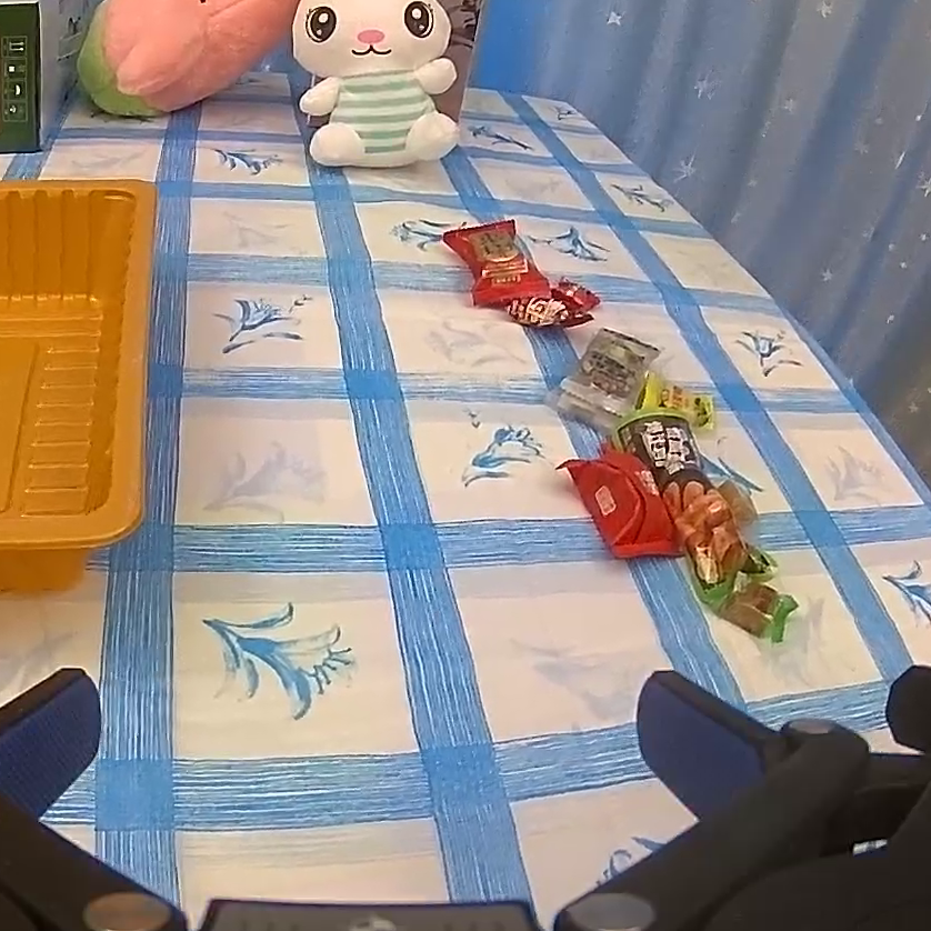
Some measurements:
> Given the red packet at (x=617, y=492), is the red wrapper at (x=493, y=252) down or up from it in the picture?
up
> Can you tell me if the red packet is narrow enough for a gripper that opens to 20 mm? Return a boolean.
false
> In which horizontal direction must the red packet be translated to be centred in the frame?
left
